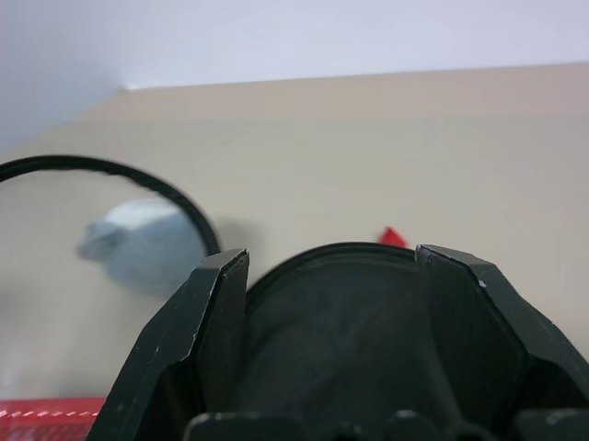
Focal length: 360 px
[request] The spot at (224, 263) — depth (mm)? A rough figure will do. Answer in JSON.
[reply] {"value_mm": 81}
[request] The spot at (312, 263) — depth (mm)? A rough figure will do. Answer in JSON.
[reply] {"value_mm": 243}
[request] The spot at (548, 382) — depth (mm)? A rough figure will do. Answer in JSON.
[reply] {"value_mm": 59}
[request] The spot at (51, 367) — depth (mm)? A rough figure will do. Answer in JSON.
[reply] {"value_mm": 239}
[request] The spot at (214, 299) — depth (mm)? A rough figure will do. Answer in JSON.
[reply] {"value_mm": 70}
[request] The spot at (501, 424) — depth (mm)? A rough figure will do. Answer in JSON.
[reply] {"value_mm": 65}
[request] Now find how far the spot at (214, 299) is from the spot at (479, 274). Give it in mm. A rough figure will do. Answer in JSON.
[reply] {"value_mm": 54}
